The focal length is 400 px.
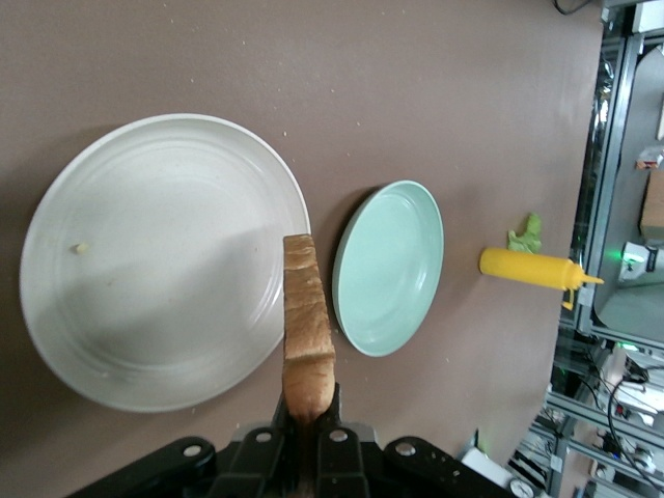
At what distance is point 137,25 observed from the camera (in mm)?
242

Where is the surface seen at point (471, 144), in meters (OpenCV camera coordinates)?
(0.207, -0.165, 0.609)

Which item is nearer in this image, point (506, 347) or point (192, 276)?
point (192, 276)

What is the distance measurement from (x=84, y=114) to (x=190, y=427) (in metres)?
0.240

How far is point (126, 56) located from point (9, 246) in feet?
0.419

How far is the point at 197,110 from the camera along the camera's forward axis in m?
0.280

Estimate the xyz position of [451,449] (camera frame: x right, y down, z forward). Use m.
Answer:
(0.228, 0.385, 0.783)

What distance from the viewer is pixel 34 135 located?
8.47 inches

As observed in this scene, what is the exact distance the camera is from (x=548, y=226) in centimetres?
102.0

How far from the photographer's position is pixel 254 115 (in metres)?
0.315

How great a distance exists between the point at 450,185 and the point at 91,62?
0.467m

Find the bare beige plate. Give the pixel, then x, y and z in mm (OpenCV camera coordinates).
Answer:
[156,260], at (-121, 5, 270)

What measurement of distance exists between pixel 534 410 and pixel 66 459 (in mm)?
1385

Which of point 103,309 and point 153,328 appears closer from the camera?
point 103,309

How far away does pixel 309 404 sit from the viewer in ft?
0.426

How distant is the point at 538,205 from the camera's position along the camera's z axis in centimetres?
92.6

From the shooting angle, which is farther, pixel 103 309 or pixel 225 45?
pixel 225 45

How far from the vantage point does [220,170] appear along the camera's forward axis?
291mm

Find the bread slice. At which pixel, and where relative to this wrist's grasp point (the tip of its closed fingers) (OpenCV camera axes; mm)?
(307, 323), offset (0, -36, -10)
